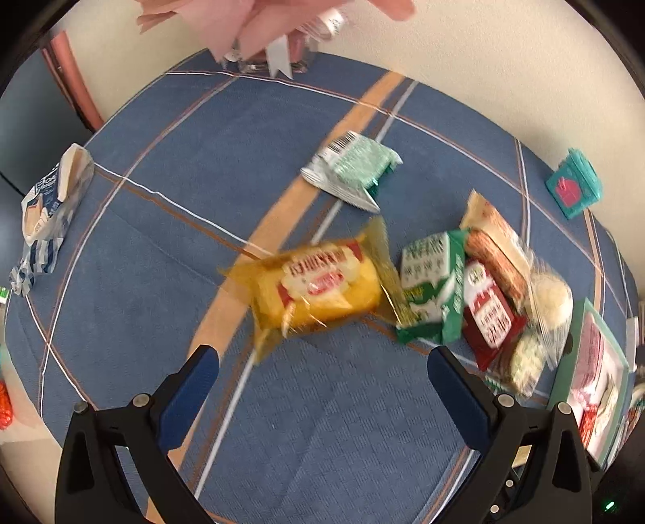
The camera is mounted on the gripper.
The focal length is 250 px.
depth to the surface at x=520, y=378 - 14.3 centimetres.
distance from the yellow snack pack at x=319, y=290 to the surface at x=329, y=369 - 6.2 centimetres.
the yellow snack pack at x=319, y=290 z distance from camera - 13.0 centimetres.
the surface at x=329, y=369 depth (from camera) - 15.9 centimetres.
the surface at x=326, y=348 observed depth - 16.3 centimetres.
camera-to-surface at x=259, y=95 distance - 24.2 centimetres.
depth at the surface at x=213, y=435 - 13.8 centimetres.
